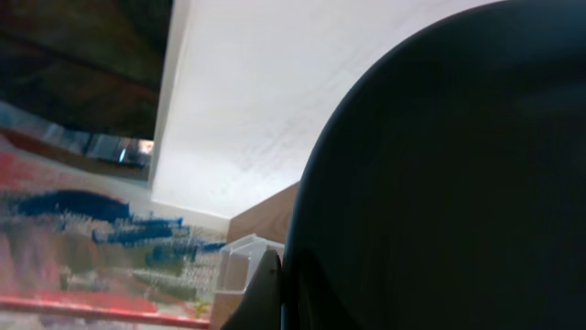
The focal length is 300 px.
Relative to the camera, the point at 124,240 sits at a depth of 115 cm.
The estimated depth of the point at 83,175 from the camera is 116 cm.
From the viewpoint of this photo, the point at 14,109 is 101 cm away.
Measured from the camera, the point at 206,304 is 121 cm away.
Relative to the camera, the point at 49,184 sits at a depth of 110 cm.
